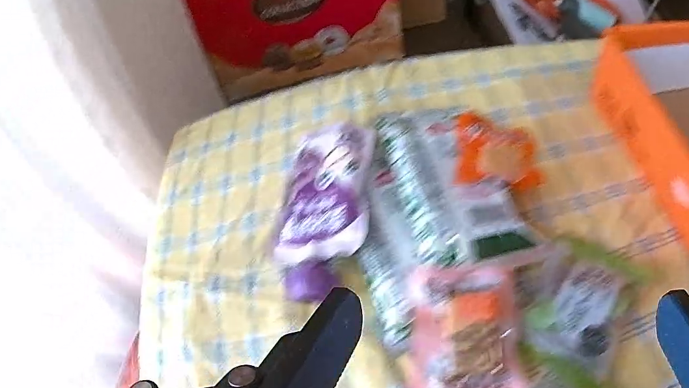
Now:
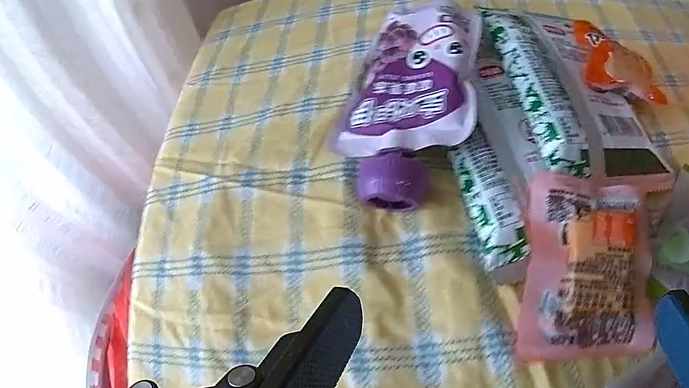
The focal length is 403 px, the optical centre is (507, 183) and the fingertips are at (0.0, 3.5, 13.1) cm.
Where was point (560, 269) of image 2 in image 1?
[437, 343]
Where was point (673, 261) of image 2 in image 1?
[538, 326]
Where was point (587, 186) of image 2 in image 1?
[456, 273]
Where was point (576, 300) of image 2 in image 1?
[456, 363]
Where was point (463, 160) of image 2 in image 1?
[366, 259]
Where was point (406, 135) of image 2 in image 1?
[319, 247]
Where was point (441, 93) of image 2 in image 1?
[342, 208]
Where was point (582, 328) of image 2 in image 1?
[464, 384]
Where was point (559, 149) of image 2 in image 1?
[434, 245]
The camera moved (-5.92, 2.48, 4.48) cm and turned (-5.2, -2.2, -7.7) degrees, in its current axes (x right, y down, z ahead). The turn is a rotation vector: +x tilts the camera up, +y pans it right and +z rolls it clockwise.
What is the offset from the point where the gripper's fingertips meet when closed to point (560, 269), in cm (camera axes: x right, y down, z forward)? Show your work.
In image 1: (437, 343)
Lens distortion: small
Corrected for the turn = (437, 343) rotated by (5.2, 2.2, 7.7) degrees = (437, 292)
Parallax in x = 437 - 560 = -123 px
Pixels from centre = 437 - 507 = -70 px
Depth = (focal length * move right - pixels from centre * move ahead) / parallax = (403 * (-5.92) - (-70) * 4.48) / (-123) = (-2385.76 - (-313.6)) / (-123) = -2072.16 / (-123) = 16.8 cm
Right of the camera = (x - centre x) * depth / focal length = (560 - 507) * 16.8 / 403 = 2.2 cm
Down from the camera = (y - centre y) * depth / focal length = (269 - 183) * 16.8 / 403 = 3.6 cm
From the fingertips = (right, down, depth) - fingertips = (2.2, 3.6, 16.8) - (0.0, 3.5, 13.1) = (2.2, 0.1, 3.7) cm
Is that point where the fingertips would close? no
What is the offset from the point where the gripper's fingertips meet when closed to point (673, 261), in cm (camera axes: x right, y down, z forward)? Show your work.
In image 1: (538, 326)
Lens distortion: too large to triangulate
Estimated depth ~ 17.0 cm
Right of the camera ~ 7.5 cm
Down from the camera ~ 3.6 cm
From the fingertips = (right, down, depth) - fingertips = (7.5, 3.6, 17.0) - (0.0, 3.5, 13.1) = (7.5, 0.1, 3.9) cm
Is that point where the fingertips would close? no
